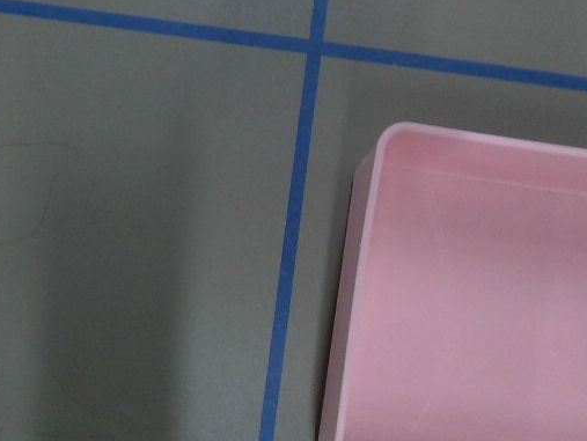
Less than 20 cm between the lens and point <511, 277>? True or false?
false

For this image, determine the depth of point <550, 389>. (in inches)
15.2

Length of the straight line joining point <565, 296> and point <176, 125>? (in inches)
11.6

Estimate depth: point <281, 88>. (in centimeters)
36.9

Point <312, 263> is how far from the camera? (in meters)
0.373

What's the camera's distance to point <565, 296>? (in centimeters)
38.4

